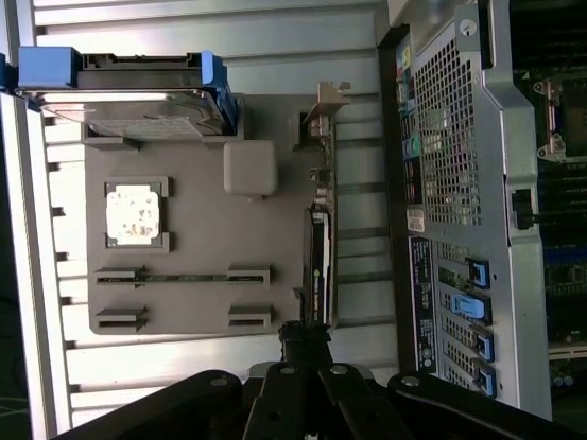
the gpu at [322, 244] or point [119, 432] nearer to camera point [119, 432]
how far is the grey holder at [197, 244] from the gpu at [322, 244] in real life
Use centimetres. 12.5
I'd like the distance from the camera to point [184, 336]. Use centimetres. 37.0
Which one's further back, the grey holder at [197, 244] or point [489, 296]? grey holder at [197, 244]
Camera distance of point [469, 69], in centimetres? 23.0
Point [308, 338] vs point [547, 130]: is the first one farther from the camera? No
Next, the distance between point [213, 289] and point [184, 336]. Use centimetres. 5.2
